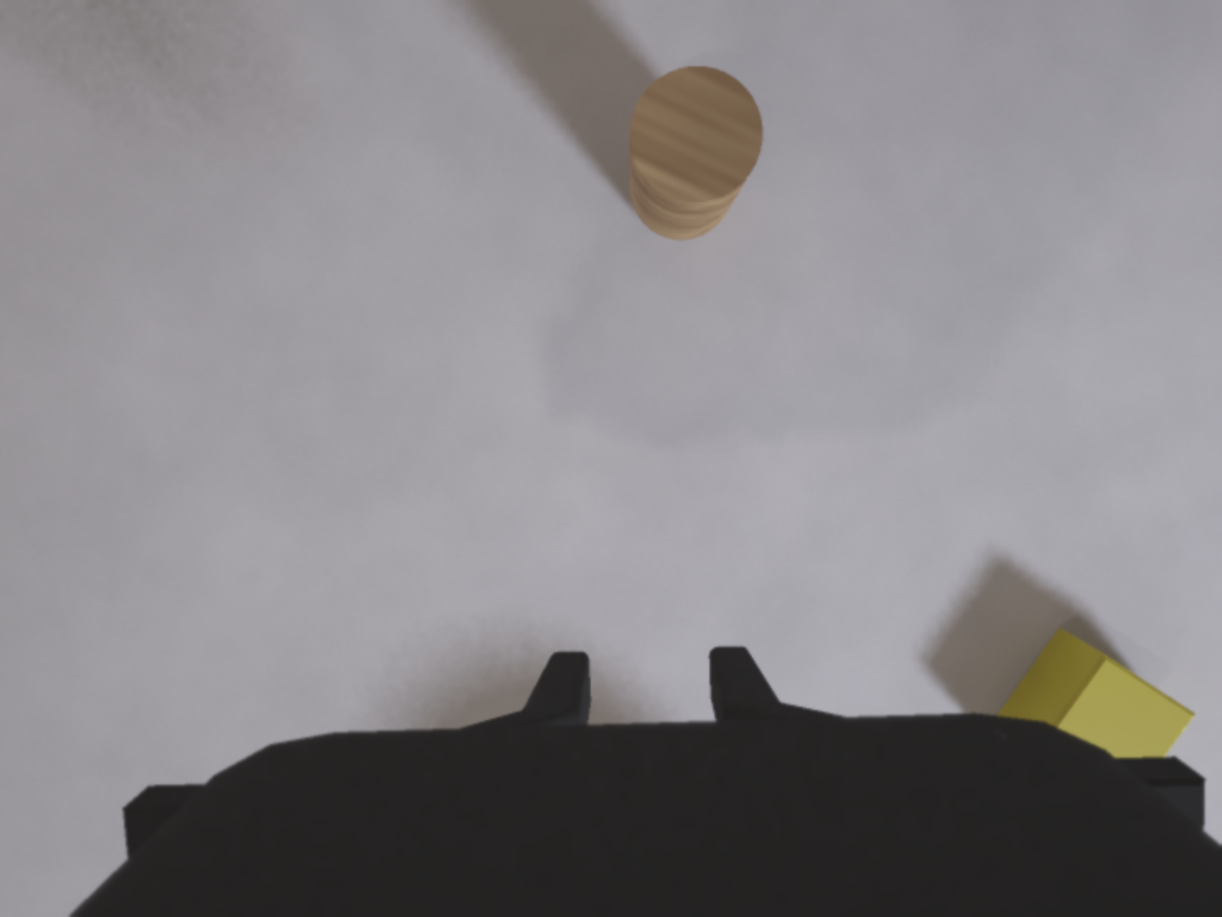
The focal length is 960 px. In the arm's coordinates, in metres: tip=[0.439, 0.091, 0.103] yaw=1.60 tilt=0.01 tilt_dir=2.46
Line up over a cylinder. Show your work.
Cylinder: at (691, 150)
Where the gripper would land: (640, 536)
Error right in the picture ≈ 0.015 m
Error up in the picture ≈ 0.102 m
Picture right, in the arm's axes = (cos(yaw), sin(yaw)) = (cos(1.60), sin(1.60)) = (-0.029, 1.000)
Picture up, in the arm's axes = (-sin(yaw), cos(yaw)) = (-1.000, -0.029)
Move = error right * picture right + error up * picture up = 0.015 * (-0.029, 1.000) + 0.102 * (-1.000, -0.029) = (-0.102, 0.012) m
Target = tip + move = (0.439, 0.091) + (-0.102, 0.012) = (0.337, 0.103) m
Length of the move = sqrt((-0.102)^2 + 0.012^2) = 0.103 m
Lined up to begin with (within 0.02 m)? 0.103 >= 0.02, so no
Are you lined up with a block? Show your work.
Block: at (1097, 700)
Where the gripper would land: (640, 536)
Error right in the picture ≈ 0.126 m
Error up in the picture ≈ -0.047 m
Picture right, in the arm's axes = (cos(yaw), sin(yaw)) = (cos(1.60), sin(1.60)) = (-0.029, 1.000)
Picture up, in the arm's axes = (-sin(yaw), cos(yaw)) = (-1.000, -0.029)
Move = error right * picture right + error up * picture up = 0.126 * (-0.029, 1.000) + (-0.047) * (-1.000, -0.029) = (0.043, 0.127) m
Target = tip + move = (0.439, 0.091) + (0.043, 0.127) = (0.482, 0.218) m
Length of the move = sqrt(0.043^2 + 0.127^2) = 0.134 m
Lined up (within 0.02 m)? 0.134 >= 0.02, so no
